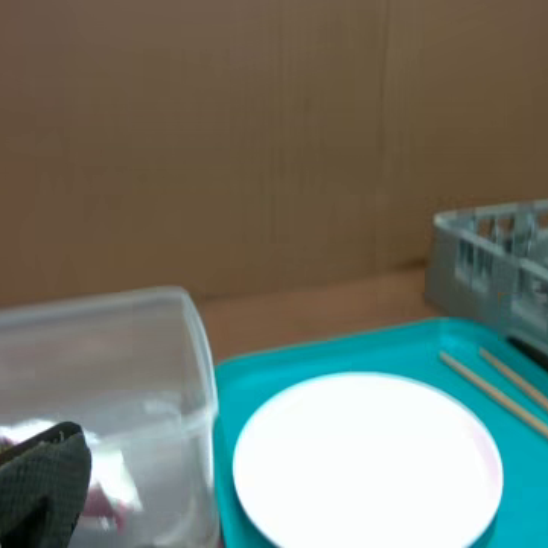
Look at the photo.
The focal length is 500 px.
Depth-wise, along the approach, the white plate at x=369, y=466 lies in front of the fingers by 19cm.
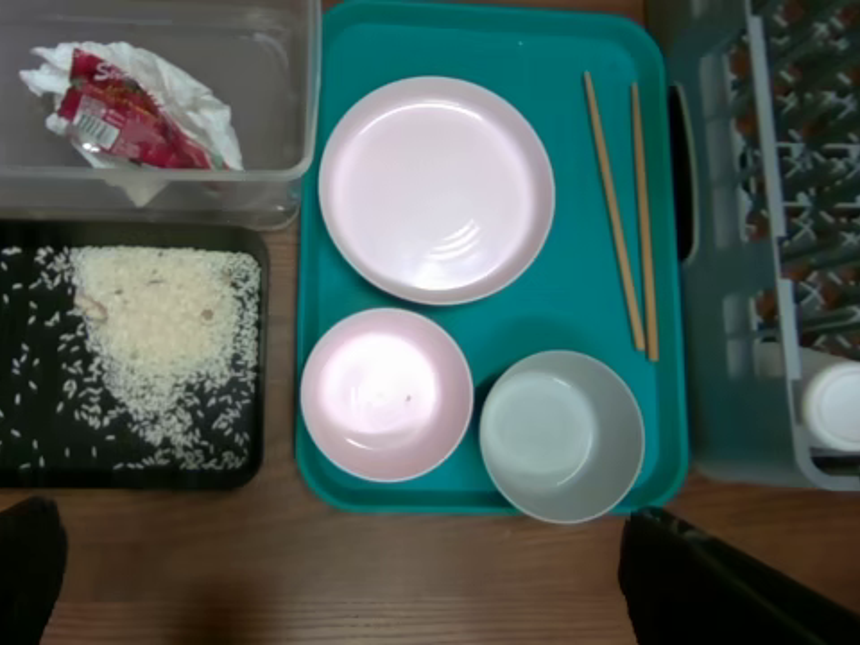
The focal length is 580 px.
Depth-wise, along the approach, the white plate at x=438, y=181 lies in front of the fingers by 41cm.
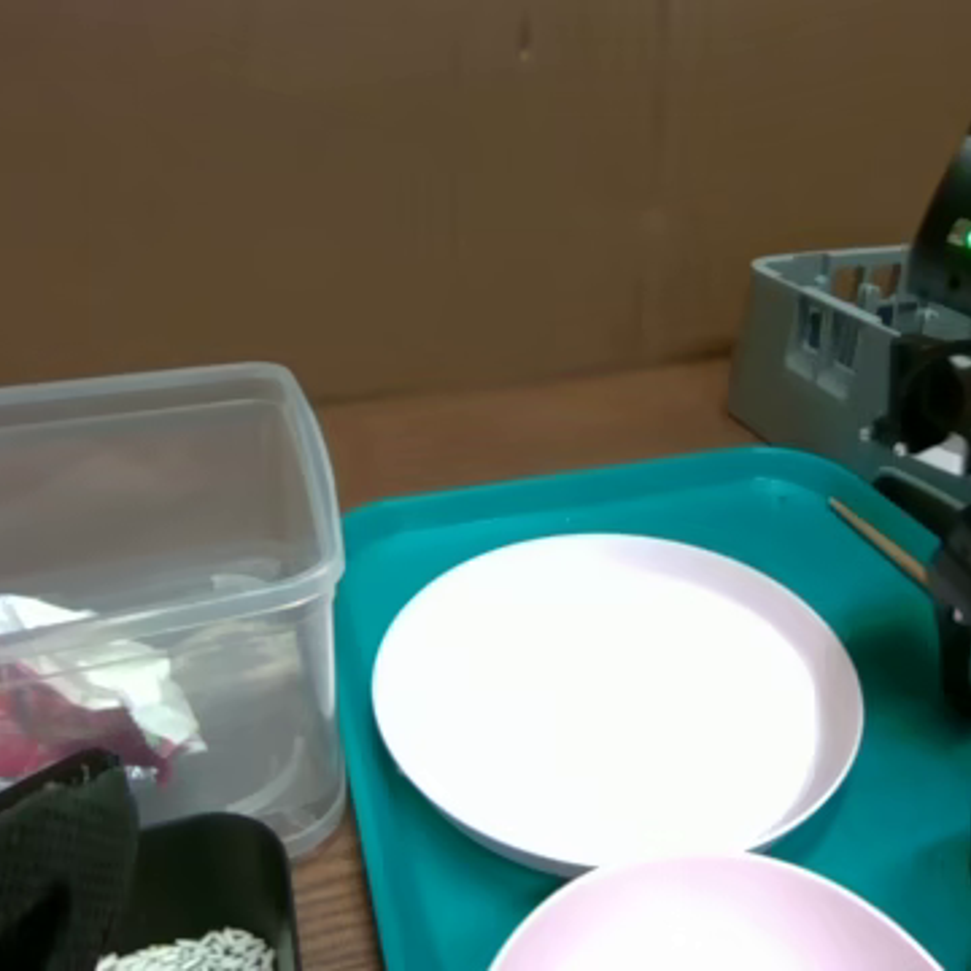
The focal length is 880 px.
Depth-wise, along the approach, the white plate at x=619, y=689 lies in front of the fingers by 21cm.
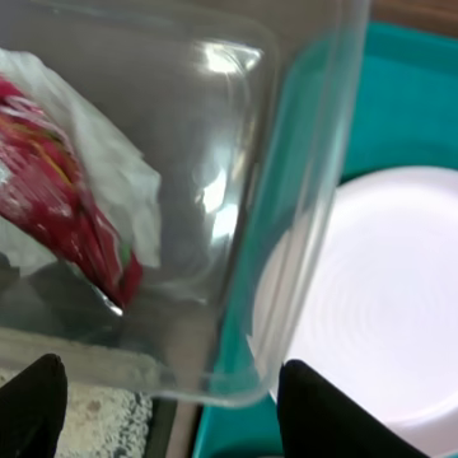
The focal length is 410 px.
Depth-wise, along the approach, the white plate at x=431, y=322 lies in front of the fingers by 14cm.
